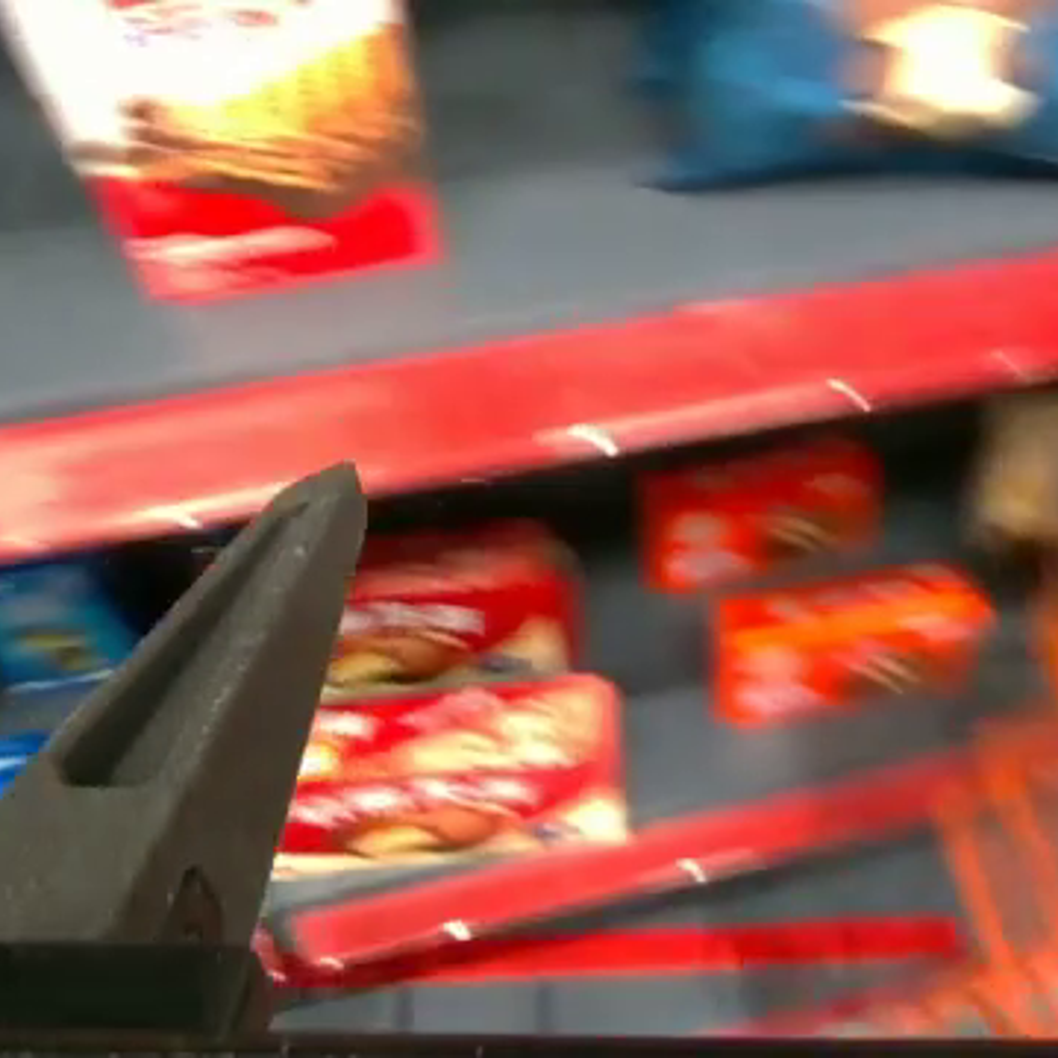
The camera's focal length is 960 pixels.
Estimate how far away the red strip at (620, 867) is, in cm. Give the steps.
True size ≈ 43.5 cm
Endpoints: (291, 949), (944, 787)
Size in the image = √((944 − 291)² + (949 − 787)²) = 673 px
Depth = focal length × true size ÷ size in the image = 960 × 43.5 ÷ 673 = 62.1 cm
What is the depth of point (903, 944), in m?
0.925
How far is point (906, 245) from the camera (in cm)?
35.8
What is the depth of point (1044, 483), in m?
0.381
